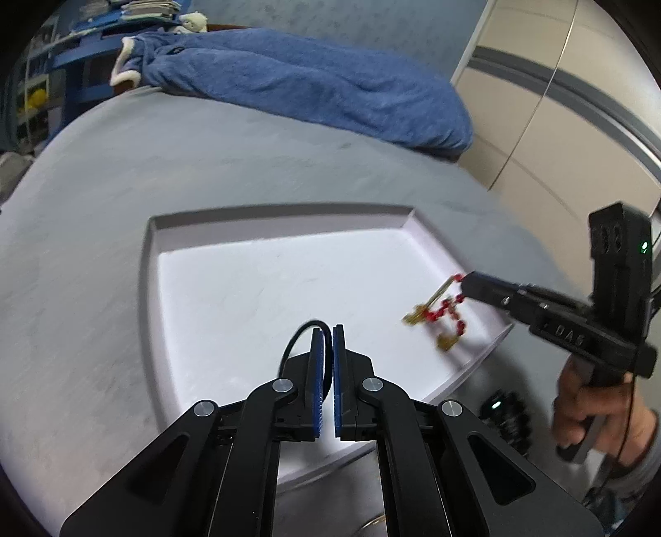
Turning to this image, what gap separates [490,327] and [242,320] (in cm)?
24.5

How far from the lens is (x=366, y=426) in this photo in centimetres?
6.5

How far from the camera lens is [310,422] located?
0.210 ft

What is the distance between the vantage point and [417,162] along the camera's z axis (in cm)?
70.5

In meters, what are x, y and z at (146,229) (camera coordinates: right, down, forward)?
(-0.130, -0.031, 0.144)

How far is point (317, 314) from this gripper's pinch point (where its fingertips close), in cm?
6.3

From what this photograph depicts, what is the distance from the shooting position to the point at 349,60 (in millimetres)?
768

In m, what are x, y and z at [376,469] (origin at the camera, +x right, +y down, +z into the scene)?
(0.029, 0.122, 0.121)

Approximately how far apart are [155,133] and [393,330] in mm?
499

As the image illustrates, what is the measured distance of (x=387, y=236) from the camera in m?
0.300

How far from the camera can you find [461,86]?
1.370 meters

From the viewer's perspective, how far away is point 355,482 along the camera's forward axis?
11.2 centimetres

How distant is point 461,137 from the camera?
0.809 m

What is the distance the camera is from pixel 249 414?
0.061 m

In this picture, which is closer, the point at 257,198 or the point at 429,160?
the point at 257,198

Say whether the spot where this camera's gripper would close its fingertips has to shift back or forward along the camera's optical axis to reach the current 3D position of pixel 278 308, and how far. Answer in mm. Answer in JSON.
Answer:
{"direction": "forward", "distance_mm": 54}

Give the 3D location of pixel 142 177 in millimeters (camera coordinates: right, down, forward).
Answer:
(-240, -123, 242)

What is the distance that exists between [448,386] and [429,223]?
0.196m

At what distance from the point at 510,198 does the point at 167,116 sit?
1.633 metres

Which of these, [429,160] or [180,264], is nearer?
[180,264]

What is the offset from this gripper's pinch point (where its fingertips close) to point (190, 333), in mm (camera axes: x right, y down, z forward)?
(-92, 5, 16)

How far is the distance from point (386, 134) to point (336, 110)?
199 millimetres

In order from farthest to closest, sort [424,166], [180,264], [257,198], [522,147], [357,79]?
[522,147] → [357,79] → [424,166] → [257,198] → [180,264]

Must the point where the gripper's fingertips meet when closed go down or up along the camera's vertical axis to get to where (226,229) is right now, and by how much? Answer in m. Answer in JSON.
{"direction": "up", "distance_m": 0.072}

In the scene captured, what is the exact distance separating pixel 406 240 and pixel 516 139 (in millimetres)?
1481

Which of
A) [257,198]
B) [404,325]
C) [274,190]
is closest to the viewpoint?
[404,325]

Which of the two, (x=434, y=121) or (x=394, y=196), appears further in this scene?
(x=434, y=121)
